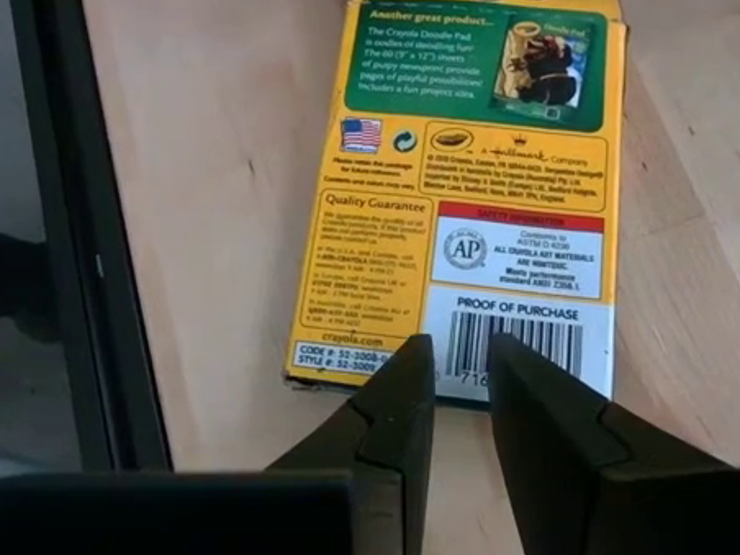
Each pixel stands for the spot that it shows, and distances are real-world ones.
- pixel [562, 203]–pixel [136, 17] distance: 5.1 inches
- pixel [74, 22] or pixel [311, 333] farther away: pixel [74, 22]
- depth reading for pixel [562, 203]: 4.9 inches
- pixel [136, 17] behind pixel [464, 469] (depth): 1.5 inches
